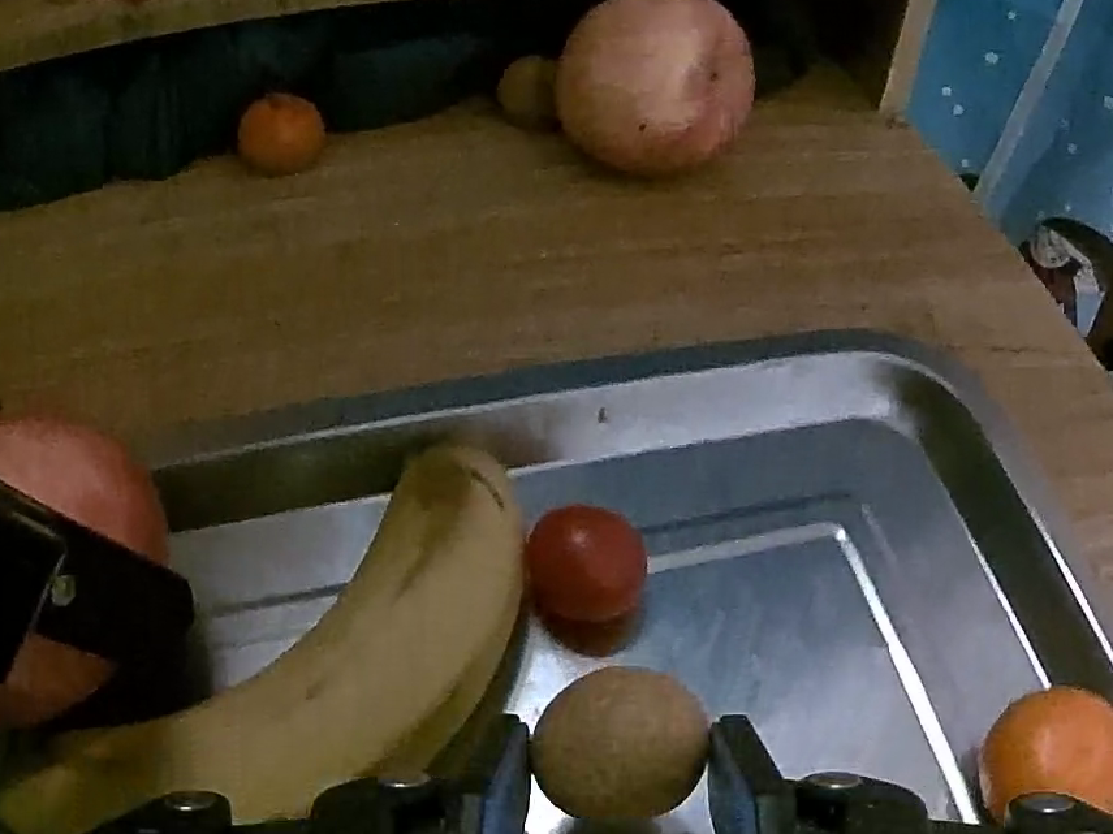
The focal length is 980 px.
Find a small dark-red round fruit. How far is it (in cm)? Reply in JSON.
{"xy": [586, 565], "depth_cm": 19.9}
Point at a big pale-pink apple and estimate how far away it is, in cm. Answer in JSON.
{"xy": [655, 81], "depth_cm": 26.8}
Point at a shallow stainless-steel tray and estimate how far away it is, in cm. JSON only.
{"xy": [987, 445], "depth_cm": 23.3}
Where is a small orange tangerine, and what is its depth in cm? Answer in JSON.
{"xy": [1058, 753], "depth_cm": 17.3}
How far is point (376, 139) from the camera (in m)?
0.32
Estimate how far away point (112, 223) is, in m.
0.29
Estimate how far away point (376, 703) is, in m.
0.17
